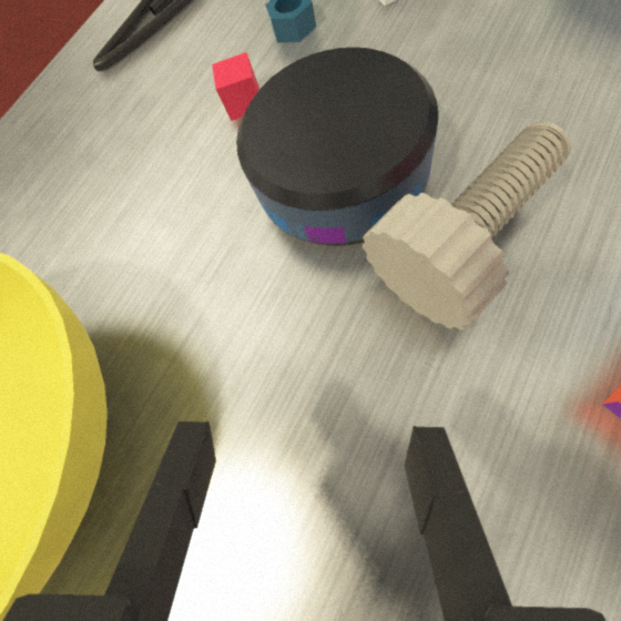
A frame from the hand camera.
sideways and up-down fingertip shift to the bolt seen at (447, 240) (centimetres; use signs: + is right and down): (+4, -4)
sideways and up-down fingertip shift to the can seen at (338, 142) (centimetres; positive means right and down): (+1, -6)
sideways and up-down fingertip shift to the nut seen at (293, 21) (centimetres; positive means right and down): (-1, -11)
sideways and up-down fingertip shift to the spot at pixel (530, 444) (centimetres; positive means right and down): (+8, +3)
sideways and up-down fingertip shift to the spot at pixel (589, 281) (centimetres; positive means right and down): (+11, -1)
